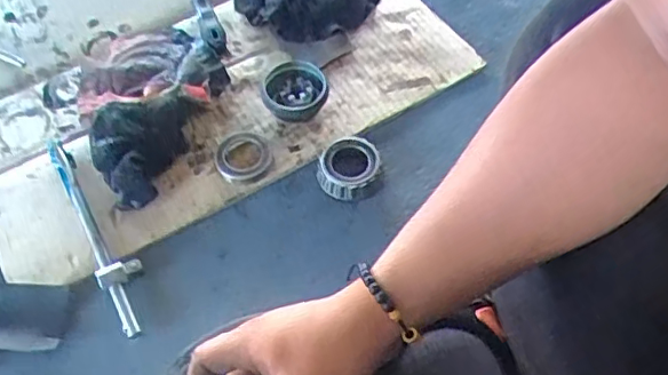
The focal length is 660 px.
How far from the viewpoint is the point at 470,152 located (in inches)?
16.37

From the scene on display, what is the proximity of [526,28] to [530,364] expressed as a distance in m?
0.497

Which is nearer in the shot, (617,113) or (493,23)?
(617,113)

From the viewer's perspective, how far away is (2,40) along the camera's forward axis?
789 millimetres

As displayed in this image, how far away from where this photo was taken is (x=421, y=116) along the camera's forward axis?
2.404 ft

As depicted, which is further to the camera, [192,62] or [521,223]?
[192,62]

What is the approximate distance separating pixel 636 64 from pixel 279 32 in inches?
18.90

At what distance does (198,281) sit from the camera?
0.639 metres

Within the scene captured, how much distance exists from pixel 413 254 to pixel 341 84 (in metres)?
0.383

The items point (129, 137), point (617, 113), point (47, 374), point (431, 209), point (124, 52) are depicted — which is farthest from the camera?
point (124, 52)

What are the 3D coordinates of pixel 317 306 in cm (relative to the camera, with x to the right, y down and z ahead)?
(-1.1, 7.6, 41.7)

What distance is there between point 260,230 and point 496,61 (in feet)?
1.164

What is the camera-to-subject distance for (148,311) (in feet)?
2.002

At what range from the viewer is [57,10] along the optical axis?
0.834 metres

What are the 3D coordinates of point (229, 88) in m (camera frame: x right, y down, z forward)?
(-0.121, -0.114, 0.756)

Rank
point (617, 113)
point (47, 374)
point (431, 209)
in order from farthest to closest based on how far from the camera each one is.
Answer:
1. point (47, 374)
2. point (431, 209)
3. point (617, 113)

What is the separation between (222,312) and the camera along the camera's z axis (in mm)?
635

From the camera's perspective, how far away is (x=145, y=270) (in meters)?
0.638

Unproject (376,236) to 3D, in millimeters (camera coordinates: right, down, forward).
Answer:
(44, 49, 667)

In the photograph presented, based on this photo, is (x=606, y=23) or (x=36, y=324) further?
(x=36, y=324)

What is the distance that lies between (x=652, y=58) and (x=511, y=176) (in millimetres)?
101

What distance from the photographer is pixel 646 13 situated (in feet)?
1.206

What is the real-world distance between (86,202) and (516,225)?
469mm
